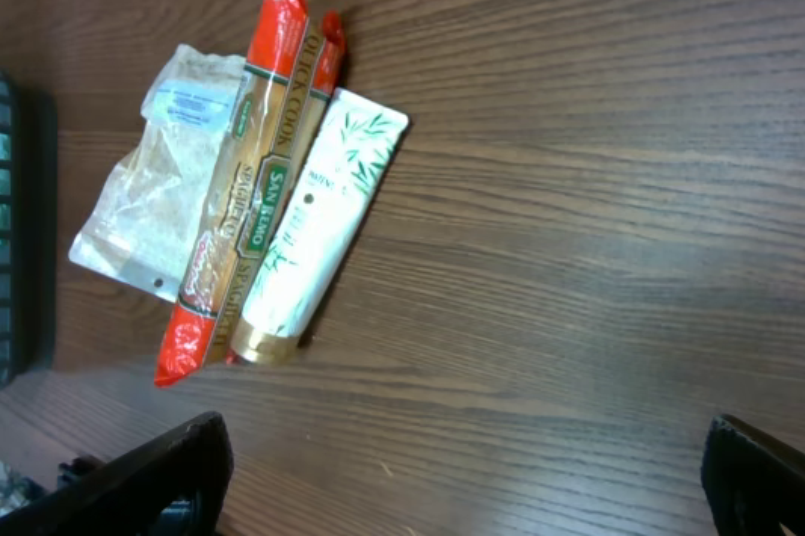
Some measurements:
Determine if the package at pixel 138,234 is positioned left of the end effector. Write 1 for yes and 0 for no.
1
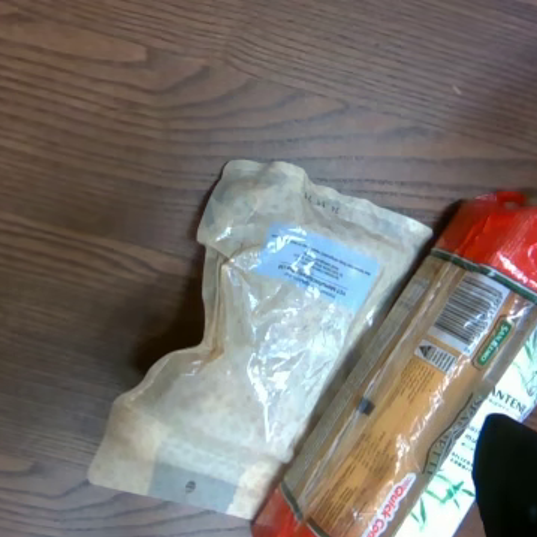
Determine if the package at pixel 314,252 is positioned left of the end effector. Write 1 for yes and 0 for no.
0
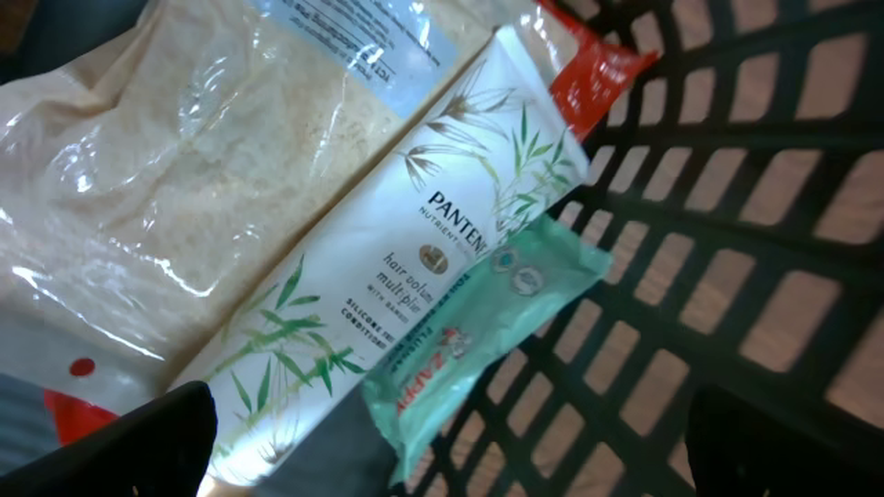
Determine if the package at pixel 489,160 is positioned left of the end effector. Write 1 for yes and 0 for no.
0
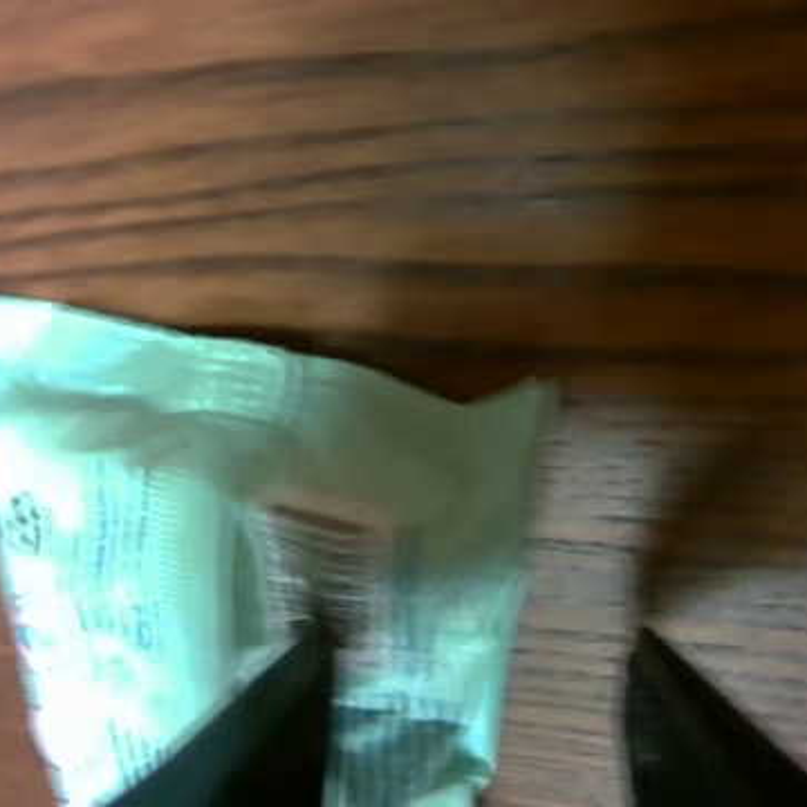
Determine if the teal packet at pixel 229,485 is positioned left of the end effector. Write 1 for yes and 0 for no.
1
